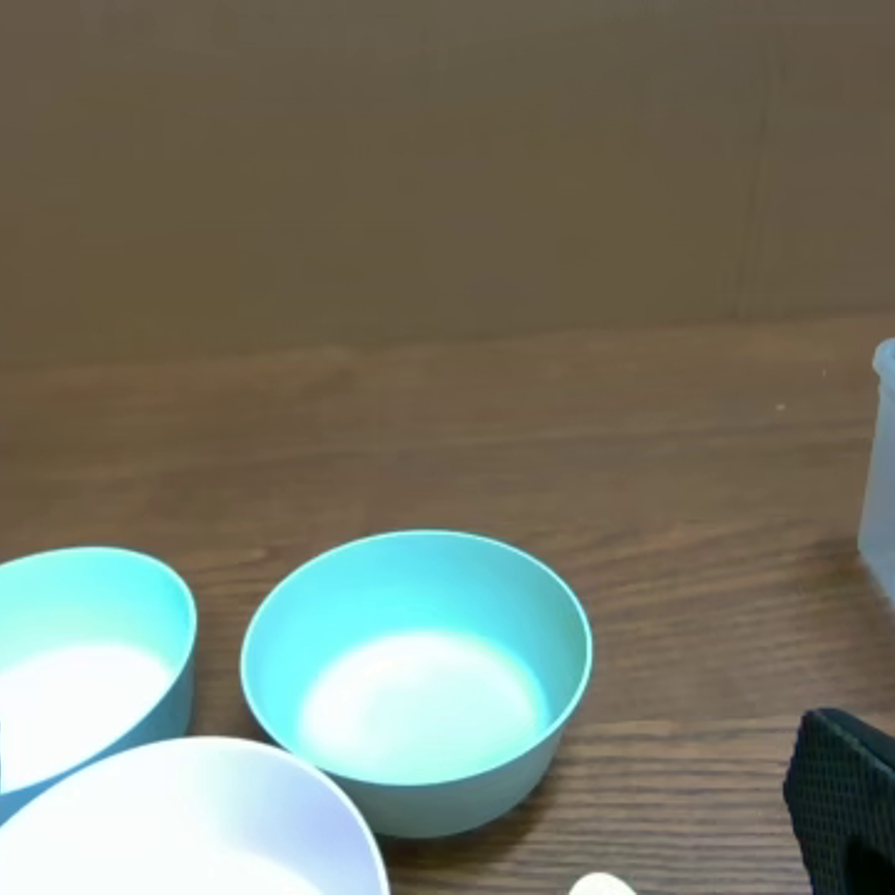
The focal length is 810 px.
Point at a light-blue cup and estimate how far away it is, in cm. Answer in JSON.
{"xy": [416, 645], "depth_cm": 33.2}
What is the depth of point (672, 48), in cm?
50.8
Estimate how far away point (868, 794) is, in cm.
8.0
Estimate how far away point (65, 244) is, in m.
0.578
